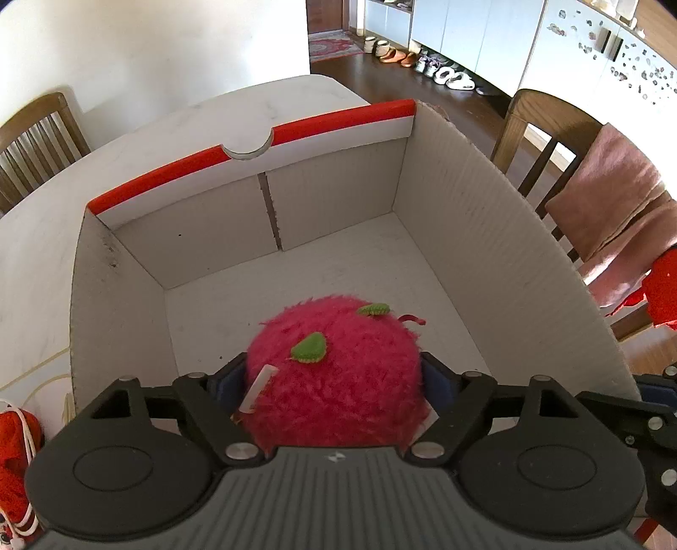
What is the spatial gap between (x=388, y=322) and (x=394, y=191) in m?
0.127

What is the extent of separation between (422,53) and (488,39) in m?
0.644

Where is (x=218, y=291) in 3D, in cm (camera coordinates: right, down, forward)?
(-8.5, 0.6, 22.1)

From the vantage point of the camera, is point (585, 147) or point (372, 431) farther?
point (585, 147)

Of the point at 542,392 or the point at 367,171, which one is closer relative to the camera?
the point at 542,392

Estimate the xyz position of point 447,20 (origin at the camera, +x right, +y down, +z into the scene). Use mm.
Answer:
(713, -1656, 1391)

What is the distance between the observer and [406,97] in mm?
1640

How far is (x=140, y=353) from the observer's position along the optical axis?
0.500 ft

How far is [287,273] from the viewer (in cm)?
22.7

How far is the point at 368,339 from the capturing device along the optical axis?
12.2 cm

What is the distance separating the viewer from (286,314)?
5.34 inches

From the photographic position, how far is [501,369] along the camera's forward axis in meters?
0.175

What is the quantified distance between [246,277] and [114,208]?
0.110m

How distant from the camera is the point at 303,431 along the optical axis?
107 millimetres

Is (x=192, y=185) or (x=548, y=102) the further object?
(x=548, y=102)

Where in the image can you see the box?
[487, 237]

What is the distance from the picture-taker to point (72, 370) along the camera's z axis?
0.296 ft

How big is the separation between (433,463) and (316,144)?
158mm
